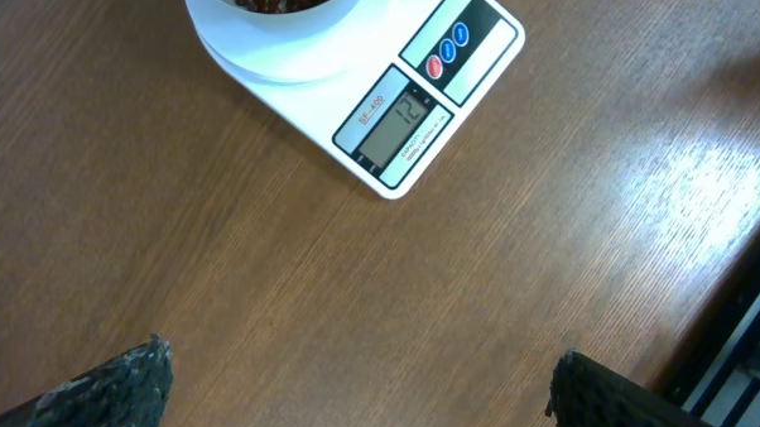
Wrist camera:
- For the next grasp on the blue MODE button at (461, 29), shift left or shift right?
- right
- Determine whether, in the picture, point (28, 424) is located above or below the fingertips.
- below
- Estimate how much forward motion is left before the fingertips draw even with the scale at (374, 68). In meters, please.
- 0.225 meters
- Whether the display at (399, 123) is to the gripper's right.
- yes
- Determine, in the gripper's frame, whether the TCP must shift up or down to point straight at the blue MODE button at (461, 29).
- up
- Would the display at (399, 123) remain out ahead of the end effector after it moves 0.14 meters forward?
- yes
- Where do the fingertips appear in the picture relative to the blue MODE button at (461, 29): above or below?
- below
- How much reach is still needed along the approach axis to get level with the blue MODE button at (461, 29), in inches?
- 9.4 inches
